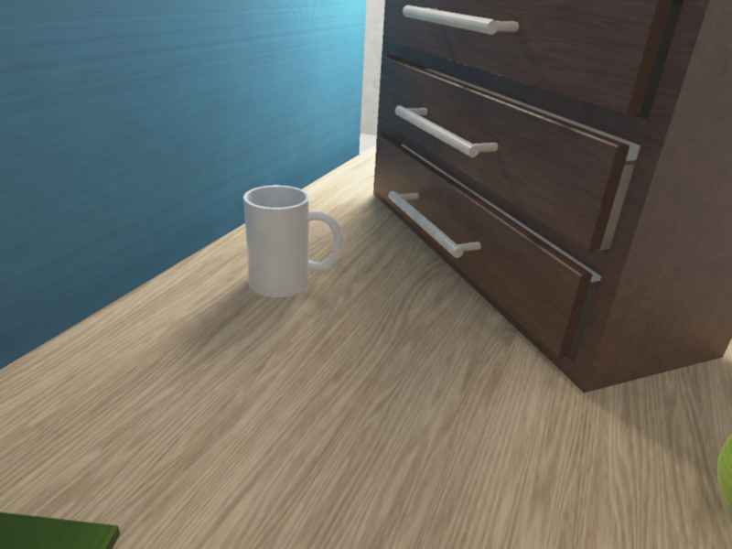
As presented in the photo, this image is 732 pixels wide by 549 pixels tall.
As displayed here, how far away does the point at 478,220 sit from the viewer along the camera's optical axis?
0.569 meters

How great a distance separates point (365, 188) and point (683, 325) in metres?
0.530

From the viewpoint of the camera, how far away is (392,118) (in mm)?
735

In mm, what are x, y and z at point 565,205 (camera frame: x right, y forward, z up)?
(163, 444, 56)

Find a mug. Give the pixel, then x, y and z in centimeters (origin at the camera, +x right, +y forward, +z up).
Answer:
(283, 240), at (-8.3, 54.9, 3.5)

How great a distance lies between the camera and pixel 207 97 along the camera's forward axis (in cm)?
68.6

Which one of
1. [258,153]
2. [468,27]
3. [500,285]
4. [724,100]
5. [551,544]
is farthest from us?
[258,153]

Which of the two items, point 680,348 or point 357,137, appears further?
point 357,137

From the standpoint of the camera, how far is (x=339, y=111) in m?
1.034

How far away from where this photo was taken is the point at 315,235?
2.361 feet

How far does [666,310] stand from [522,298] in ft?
0.390

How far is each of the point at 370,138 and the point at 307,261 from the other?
5.304 feet

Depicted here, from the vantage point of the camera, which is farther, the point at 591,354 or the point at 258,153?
the point at 258,153

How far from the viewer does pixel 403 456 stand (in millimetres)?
398

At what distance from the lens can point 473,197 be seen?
0.582 metres

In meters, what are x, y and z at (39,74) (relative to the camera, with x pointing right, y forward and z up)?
(-0.286, 0.479, 0.175)

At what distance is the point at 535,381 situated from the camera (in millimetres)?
481

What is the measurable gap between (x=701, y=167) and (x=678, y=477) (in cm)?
22.3
